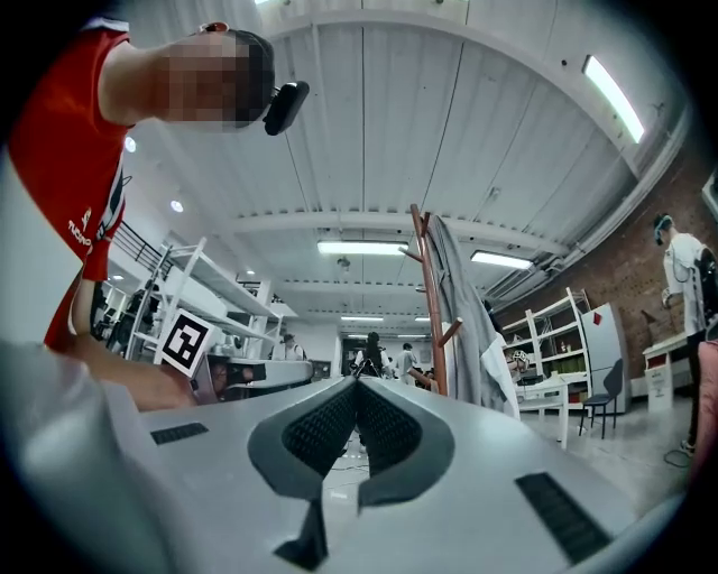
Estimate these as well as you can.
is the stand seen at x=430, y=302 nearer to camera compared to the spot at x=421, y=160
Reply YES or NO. YES.
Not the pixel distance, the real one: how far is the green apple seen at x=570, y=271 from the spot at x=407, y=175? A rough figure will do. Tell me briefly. I can't find the green apple in this picture.
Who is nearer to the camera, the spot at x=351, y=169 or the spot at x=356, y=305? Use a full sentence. Of the spot at x=351, y=169 and the spot at x=356, y=305, the shallower in depth is the spot at x=351, y=169.
